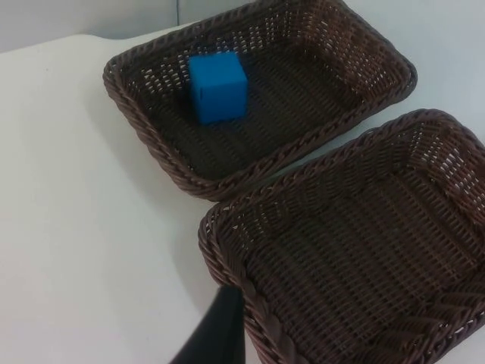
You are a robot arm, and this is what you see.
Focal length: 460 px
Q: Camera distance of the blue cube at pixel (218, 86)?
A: I'd say 0.462 m.
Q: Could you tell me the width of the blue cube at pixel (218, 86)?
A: Best guess: 0.057 m.
